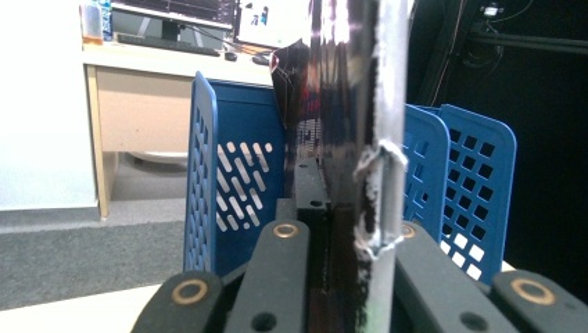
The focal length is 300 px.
Operator: Is point (35, 17) nearer the camera than point (452, 190), or is it the reverse?
Robot: Going with point (452, 190).
Operator: the depth at point (544, 74) (mm)? A rough figure will do.
Robot: I'd say 1065mm.
Operator: Point (53, 24) is how far from the camera (mm)? A rough figure will do.
Robot: 1007mm.
Operator: Kindly provide the distance between point (452, 190) and point (53, 24). Report lengths in mm. A rough figure will do.
Robot: They're about 1301mm apart.
